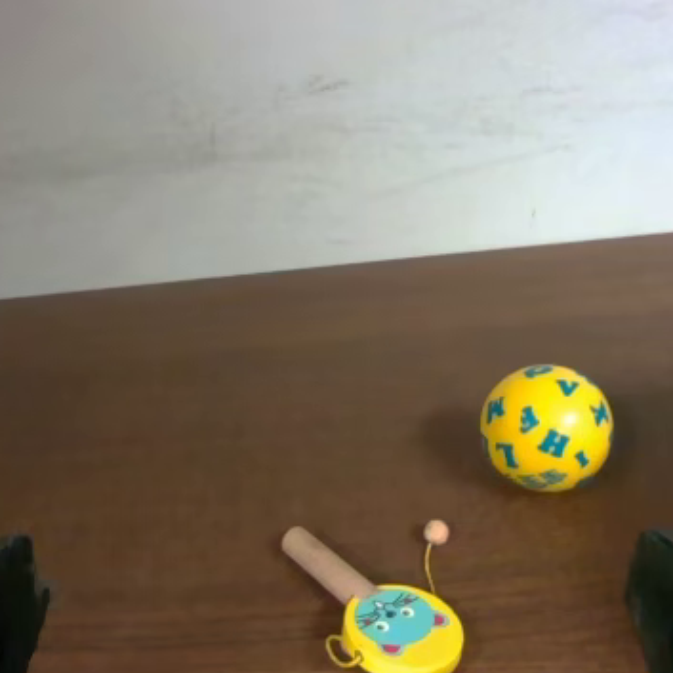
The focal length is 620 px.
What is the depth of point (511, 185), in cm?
60.5
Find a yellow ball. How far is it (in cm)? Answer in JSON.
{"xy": [544, 422], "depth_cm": 31.4}
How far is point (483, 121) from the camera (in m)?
0.577
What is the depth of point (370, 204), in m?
0.617
